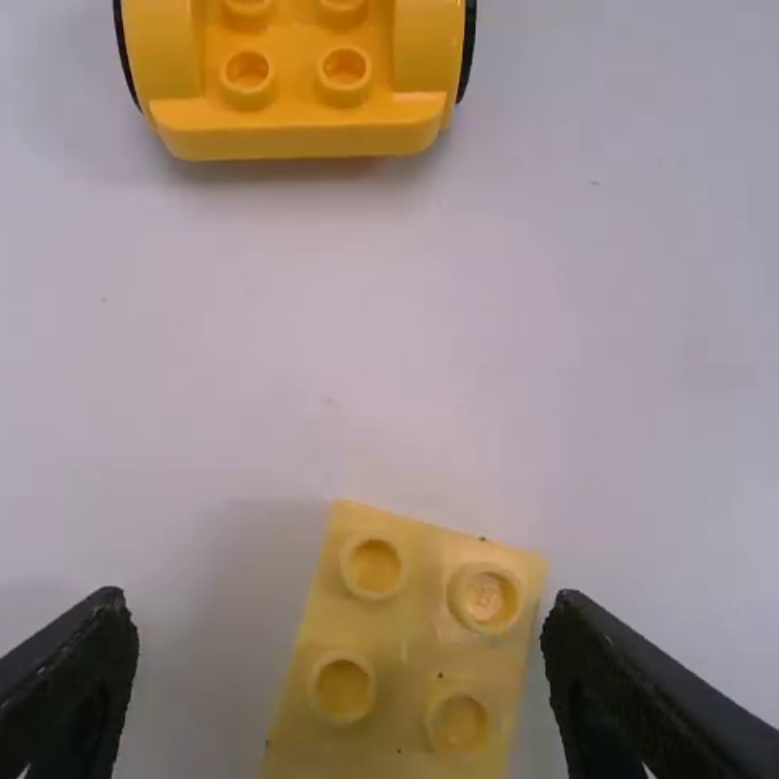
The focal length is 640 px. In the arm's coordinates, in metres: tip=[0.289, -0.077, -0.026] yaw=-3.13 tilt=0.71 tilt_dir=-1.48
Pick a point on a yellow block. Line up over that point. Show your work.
Yellow block: pixel (414, 633)
Where the gripper would land: (336, 625)
Error right in the picture ≈ 0.012 m
Error up in the picture ≈ 0.000 m
Picture right, in the arm's axes = (cos(yaw), sin(yaw)) = (cos(-3.13), sin(-3.13)) = (-1.000, -0.012)
Picture up, in the arm's axes = (-sin(yaw), cos(yaw)) = (0.012, -1.000)
Move = error right * picture right + error up * picture up = 0.012 * (-1.000, -0.012) + 0.000 * (0.012, -1.000) = (-0.012, 0.000) m
Target = tip + move = (0.289, -0.077) + (-0.012, 0.000) = (0.277, -0.077) m
Length of the move = sqrt((-0.012)^2 + 0.000^2) = 0.012 m
Lined up to begin with (within 0.02 m)? 0.012 < 0.02, so yes
